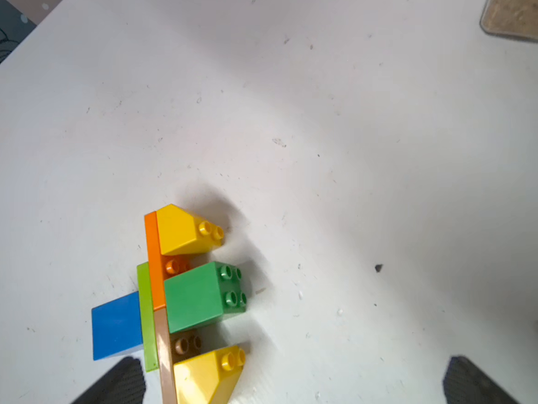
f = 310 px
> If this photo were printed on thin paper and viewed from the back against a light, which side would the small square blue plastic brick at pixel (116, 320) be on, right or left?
right
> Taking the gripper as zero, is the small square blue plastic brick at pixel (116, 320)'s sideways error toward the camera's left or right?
left
